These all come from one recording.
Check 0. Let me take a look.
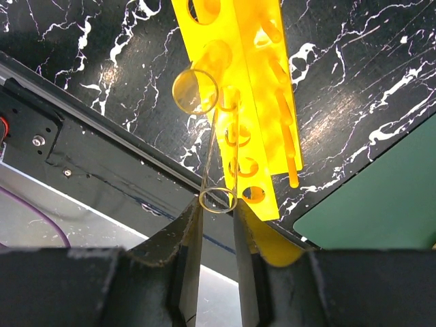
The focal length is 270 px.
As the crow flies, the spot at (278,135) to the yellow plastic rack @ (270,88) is 5 cm.
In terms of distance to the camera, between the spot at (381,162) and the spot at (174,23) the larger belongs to the spot at (381,162).
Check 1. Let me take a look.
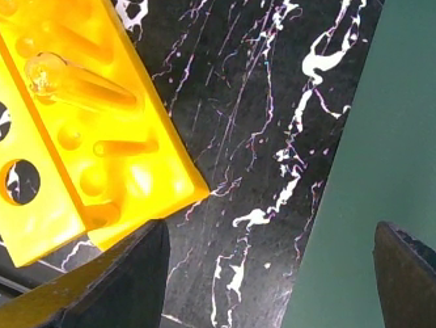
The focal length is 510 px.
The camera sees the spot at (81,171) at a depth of 32 cm.
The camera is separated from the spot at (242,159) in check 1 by 32 cm.
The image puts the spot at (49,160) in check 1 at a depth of 24 cm.
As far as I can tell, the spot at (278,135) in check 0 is 28 cm from the camera.
